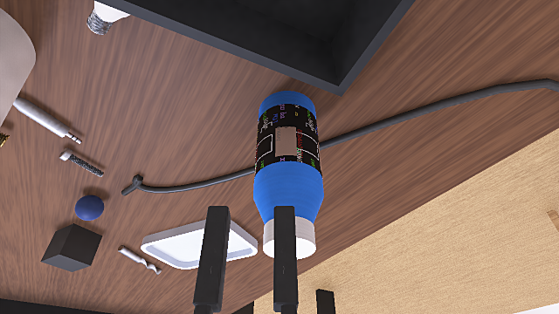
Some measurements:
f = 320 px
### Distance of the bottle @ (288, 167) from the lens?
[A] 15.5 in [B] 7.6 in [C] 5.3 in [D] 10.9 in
[B] 7.6 in

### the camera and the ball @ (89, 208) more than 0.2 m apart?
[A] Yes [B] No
[A] Yes

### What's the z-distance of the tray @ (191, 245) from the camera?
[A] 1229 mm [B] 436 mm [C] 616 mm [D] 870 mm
[B] 436 mm

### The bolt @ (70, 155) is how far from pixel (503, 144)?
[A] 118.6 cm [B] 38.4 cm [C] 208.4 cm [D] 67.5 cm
[B] 38.4 cm

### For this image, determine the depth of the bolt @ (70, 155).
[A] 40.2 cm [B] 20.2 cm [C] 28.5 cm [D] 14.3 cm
[C] 28.5 cm

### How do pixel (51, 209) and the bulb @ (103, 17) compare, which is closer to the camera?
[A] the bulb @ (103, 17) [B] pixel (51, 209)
[A] the bulb @ (103, 17)

